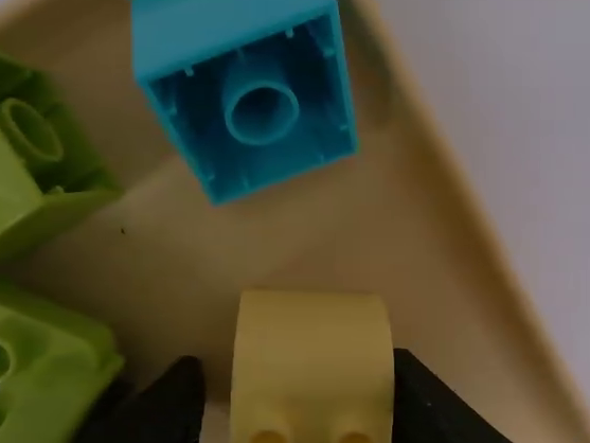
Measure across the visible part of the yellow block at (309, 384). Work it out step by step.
Real size: about 3.2 cm
Edges: (231, 382), (393, 388)
Size in the image = sqrt((393 - 231)^2 + (388 - 382)^2) = 162 px
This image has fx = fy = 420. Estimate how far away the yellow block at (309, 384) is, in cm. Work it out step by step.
Distance = focal length * real size / size in the image = 420 * 3.2 / 162 = 8.3 cm
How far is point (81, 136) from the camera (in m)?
0.091
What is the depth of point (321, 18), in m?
0.067
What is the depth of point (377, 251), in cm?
9.8
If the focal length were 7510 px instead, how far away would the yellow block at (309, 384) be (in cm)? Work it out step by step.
Distance = focal length * real size / size in the image = 7510 * 3.2 / 162 = 148.3 cm
